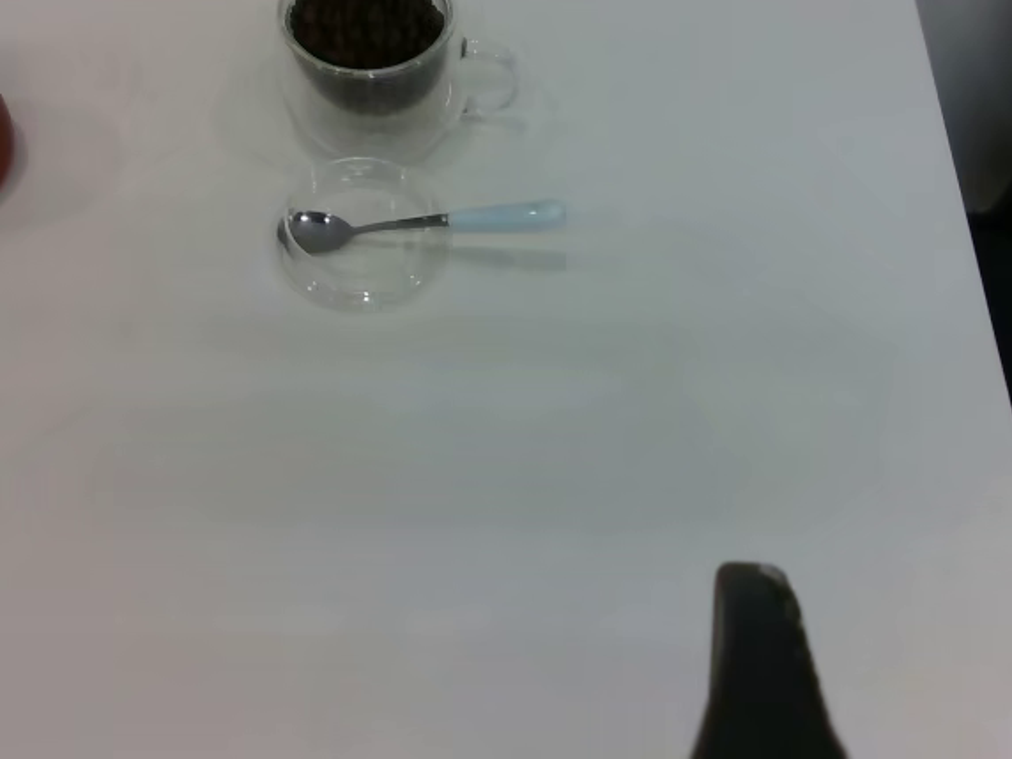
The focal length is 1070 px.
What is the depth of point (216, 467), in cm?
48.9
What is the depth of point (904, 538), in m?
0.49
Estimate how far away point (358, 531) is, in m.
0.48
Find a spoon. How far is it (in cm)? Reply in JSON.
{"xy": [321, 232], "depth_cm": 55.5}
